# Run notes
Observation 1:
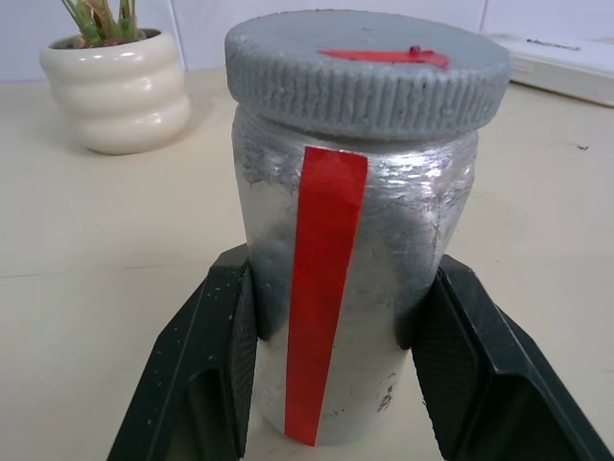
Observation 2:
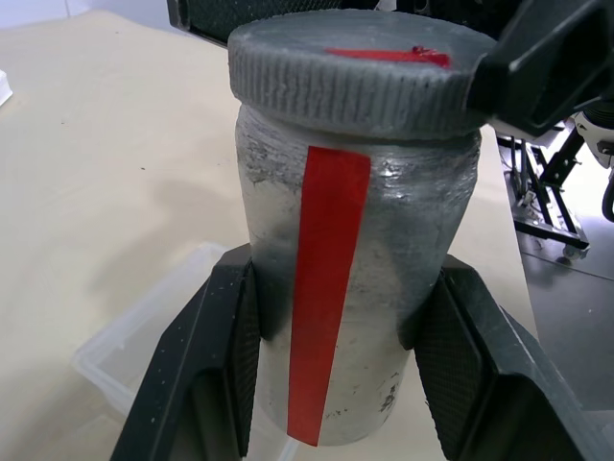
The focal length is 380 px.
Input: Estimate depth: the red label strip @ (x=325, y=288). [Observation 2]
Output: around 67 millimetres
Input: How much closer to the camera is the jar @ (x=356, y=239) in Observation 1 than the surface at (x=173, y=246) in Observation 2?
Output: 224 millimetres
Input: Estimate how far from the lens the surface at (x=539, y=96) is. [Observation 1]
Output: around 386 millimetres
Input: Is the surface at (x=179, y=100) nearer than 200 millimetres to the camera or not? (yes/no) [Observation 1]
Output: no
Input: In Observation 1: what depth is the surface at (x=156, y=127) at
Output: around 293 millimetres
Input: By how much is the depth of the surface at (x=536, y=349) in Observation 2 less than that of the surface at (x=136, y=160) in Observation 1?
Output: 240 millimetres
